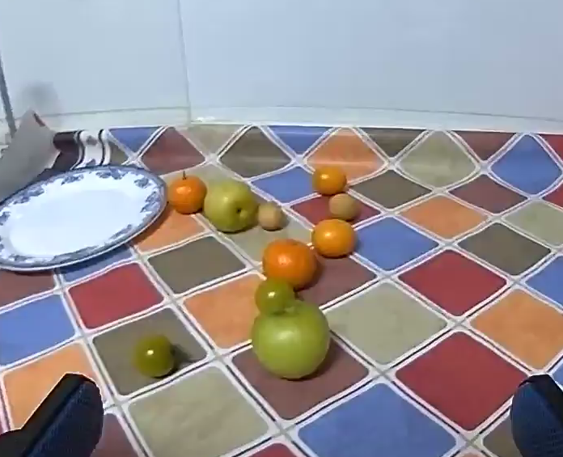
So how far away from us is the spot at pixel <58, 152> in this picture? Use centimeters. Return JSON.
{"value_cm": 66.0}
So how far away from us is the spot at pixel <166, 394> in this picture? Use centimeters. Return JSON.
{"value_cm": 30.8}
So how far away from us is the spot at pixel <340, 359> in this picture? Use centimeters. Return JSON.
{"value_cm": 32.8}
So how far away from us is the spot at pixel <373, 414> in this picture? Use centimeters. Return JSON.
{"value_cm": 28.6}
So how far away from us is the spot at pixel <455, 209> in this picture? Use centimeters. Return JSON.
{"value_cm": 49.4}
So how far away from us is the spot at pixel <273, 421> in this picture? Use centimeters. Return JSON.
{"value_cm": 28.6}
